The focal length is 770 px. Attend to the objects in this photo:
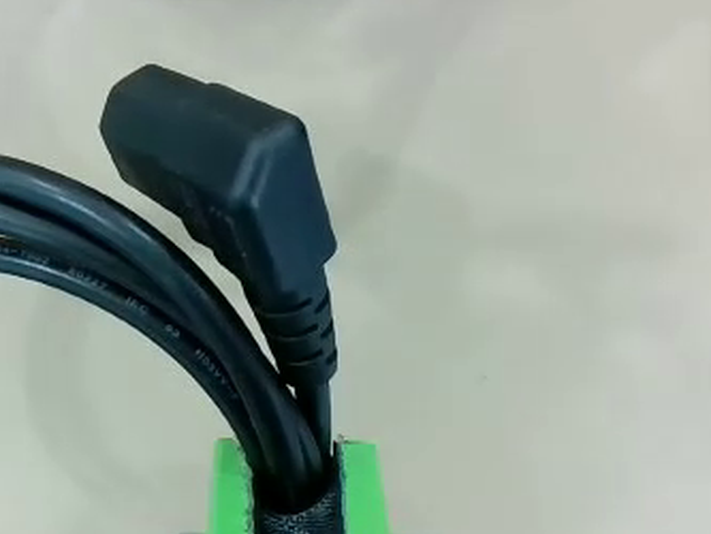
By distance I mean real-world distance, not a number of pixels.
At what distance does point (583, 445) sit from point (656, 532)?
0.256 feet

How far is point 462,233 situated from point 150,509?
0.167 m

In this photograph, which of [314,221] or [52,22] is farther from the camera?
[52,22]

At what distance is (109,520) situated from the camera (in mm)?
296

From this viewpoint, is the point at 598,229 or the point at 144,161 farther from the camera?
the point at 598,229

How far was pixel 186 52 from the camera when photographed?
25.6cm

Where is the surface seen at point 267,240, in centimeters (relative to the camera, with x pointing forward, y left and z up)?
(11.0, 1.2, 0.4)

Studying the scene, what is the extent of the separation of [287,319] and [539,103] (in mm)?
195

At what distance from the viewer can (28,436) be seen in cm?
27.9

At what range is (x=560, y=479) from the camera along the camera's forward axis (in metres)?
0.334

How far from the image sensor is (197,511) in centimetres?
30.2

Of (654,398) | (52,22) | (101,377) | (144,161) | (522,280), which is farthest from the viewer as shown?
(654,398)

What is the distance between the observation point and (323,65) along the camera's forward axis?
26.7 cm

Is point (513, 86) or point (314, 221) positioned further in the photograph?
point (513, 86)

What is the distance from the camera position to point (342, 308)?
291 millimetres

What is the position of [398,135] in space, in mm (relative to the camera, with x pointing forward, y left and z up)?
(279, -16, 48)

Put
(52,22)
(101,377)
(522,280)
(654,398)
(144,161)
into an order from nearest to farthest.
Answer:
(144,161), (52,22), (101,377), (522,280), (654,398)

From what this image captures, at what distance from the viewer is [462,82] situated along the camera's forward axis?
27.8cm

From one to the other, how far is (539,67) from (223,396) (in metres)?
0.203

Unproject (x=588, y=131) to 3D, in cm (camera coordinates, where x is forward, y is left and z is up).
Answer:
(29.3, -9.2, 5.3)

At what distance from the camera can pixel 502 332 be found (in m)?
0.308

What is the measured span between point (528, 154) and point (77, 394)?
0.640 feet

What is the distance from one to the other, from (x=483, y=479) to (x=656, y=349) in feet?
0.315
